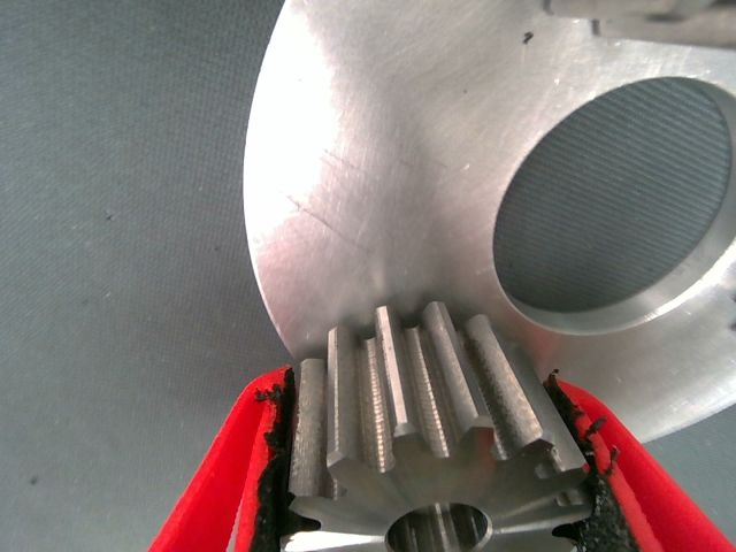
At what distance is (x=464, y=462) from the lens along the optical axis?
6.6 cm

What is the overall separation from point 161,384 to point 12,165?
5.1 centimetres

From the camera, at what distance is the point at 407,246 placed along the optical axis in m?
0.083

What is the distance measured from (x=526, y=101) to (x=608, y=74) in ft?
0.045

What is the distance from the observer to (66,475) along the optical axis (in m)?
0.111

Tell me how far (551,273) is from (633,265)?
19mm

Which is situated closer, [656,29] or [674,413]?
[656,29]

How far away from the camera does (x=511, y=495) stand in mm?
70

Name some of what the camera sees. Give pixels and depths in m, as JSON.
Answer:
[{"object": "larger gear", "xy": [431, 444], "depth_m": 0.065}]

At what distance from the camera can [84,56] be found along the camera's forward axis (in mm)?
64

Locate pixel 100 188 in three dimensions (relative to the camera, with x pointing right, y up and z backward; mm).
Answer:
(-46, 16, -74)

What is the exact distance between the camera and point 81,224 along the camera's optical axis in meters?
0.077

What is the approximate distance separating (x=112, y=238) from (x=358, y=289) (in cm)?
4.5

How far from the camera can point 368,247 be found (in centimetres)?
8.2

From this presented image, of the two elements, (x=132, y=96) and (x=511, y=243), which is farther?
(x=511, y=243)

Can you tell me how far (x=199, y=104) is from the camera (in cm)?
6.9

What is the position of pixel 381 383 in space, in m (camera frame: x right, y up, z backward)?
(0.001, -0.017, -0.074)

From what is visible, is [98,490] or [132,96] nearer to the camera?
[132,96]
